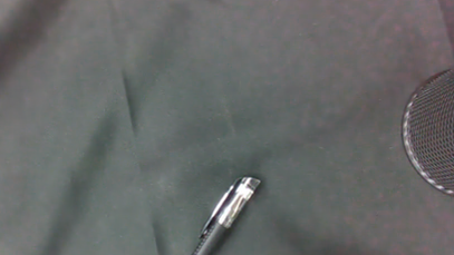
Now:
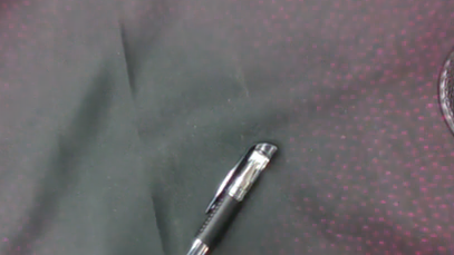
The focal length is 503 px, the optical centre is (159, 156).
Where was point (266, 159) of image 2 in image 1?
[250, 191]
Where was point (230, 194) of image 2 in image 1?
[219, 222]
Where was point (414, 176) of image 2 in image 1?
[378, 204]
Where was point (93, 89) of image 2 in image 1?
[99, 129]
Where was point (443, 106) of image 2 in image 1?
[405, 142]
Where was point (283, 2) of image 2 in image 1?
[266, 50]
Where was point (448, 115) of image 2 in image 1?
[410, 150]
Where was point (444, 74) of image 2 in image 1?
[407, 114]
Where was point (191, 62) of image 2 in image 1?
[185, 105]
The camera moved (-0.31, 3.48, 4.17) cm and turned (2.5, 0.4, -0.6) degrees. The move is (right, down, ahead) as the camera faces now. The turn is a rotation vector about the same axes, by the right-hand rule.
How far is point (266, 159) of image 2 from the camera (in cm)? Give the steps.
In image 1: (250, 191)
Lens distortion: small
With the camera's turn undone = (250, 191) rotated by (-2.5, -0.4, 0.6) degrees = (246, 214)
Shift in y = 214 - 159 = 55 px
Pixels from centre = 214 - 156 = 58 px
Depth = (focal length * move down - pixels from centre * move ahead) / shift = (503 * 3.48 - 58 * 4.17) / 55 = (1750.44 - 241.86) / 55 = 1508.58 / 55 = 27.4 cm
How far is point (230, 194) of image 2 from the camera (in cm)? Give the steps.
In image 1: (219, 222)
Lens distortion: small
With the camera's turn undone = (219, 222) rotated by (-2.5, -0.4, 0.6) degrees = (215, 245)
Shift in y = 245 - 194 = 51 px
Pixels from centre = 245 - 156 = 89 px
Depth = (focal length * move down - pixels from centre * move ahead) / shift = (503 * 3.48 - 89 * 4.17) / 51 = (1750.44 - 371.13) / 51 = 1379.31 / 51 = 27.0 cm
